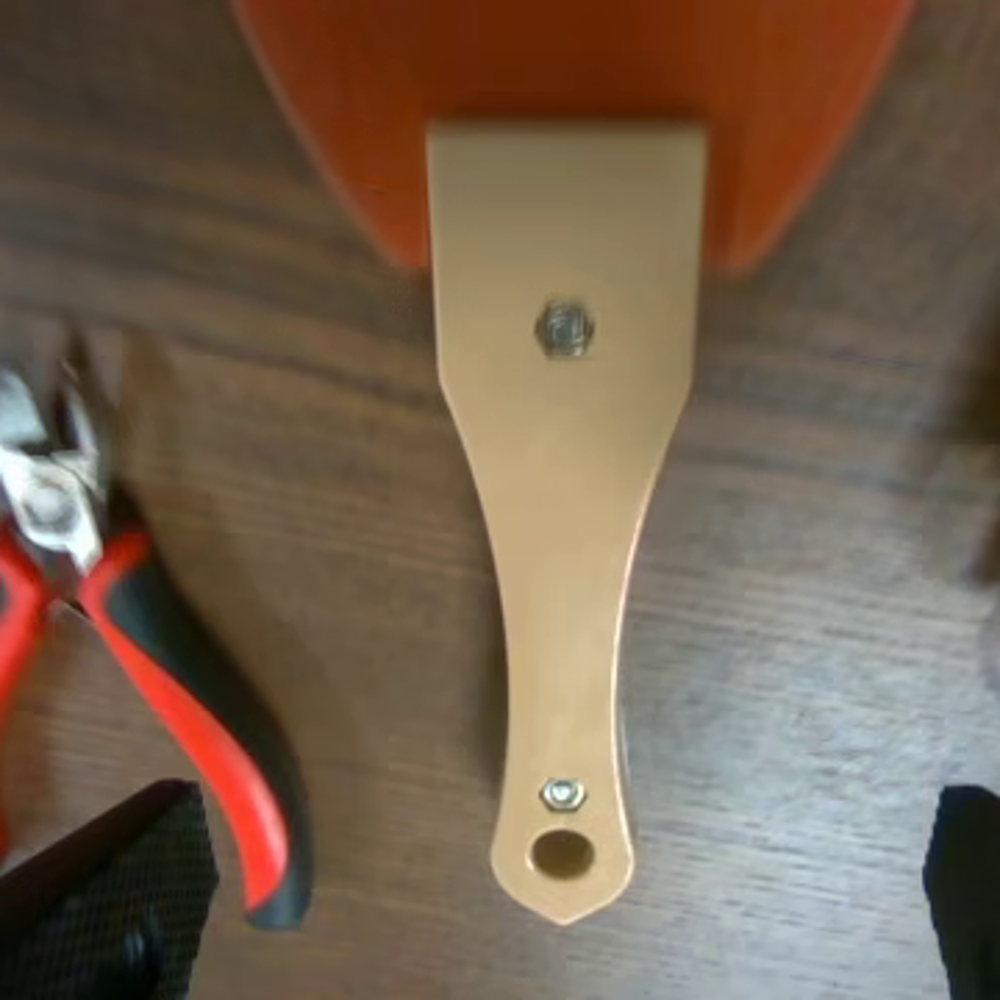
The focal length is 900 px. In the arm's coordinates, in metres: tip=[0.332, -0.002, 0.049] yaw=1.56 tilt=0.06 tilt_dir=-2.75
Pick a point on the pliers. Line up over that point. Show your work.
Pliers: at (70, 537)
Spot straight below the gripper: (566, 621)
Error right in the image ≈ -0.077 m
Error up in the image ≈ 0.010 m
Image right, in the arm's axes = (cos(yaw), sin(yaw)) = (cos(1.56), sin(1.56)) = (0.011, 1.000)
Image up, in the arm's axes = (-sin(yaw), cos(yaw)) = (-1.000, 0.011)
Move = error right × image right + error up × image up = -0.077 × (0.011, 1.000) + 0.010 × (-1.000, 0.011) = (-0.011, -0.077) m
Target = tip + move = (0.332, -0.002) + (-0.011, -0.077) = (0.321, -0.079) m
Length of the move = √((-0.011)² + (-0.077)²) = 0.078 m
Lined up before moving (within 0.02 m)? 0.078 ≥ 0.02, so no
